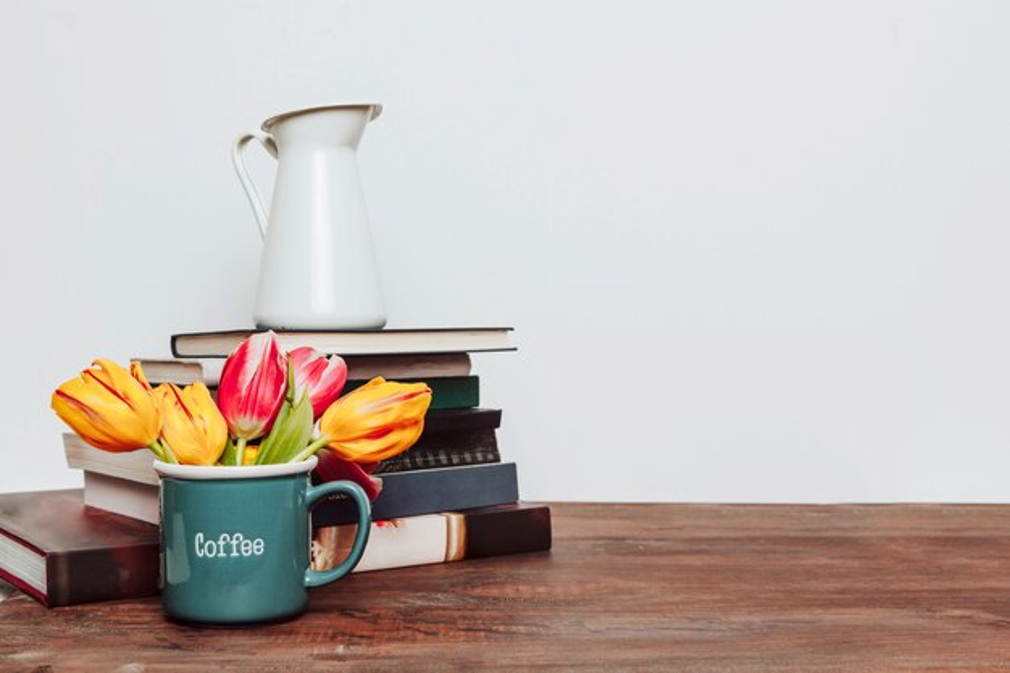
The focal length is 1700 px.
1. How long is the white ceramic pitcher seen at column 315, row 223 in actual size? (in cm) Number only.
14.9
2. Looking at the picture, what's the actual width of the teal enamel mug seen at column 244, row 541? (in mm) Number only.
119
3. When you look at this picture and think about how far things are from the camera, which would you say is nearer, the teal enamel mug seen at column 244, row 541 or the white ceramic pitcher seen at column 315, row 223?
teal enamel mug
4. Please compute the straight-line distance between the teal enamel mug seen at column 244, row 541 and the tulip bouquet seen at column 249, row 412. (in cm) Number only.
7.2
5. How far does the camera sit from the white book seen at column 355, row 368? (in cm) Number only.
109.8
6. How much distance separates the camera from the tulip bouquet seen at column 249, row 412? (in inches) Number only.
37.5
